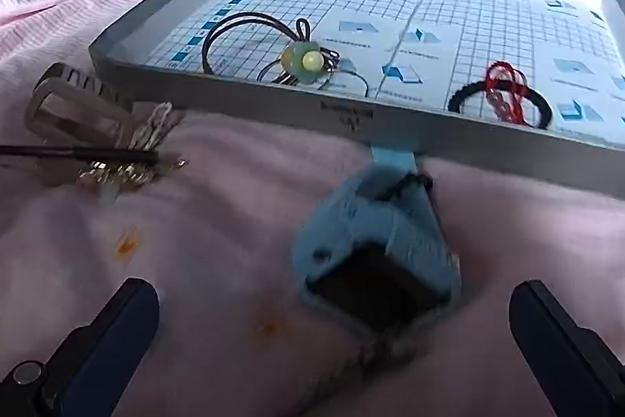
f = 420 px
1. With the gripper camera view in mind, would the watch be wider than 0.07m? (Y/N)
N
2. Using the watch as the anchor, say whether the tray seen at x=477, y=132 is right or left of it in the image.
Right
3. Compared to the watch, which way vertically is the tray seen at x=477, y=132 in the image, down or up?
Up
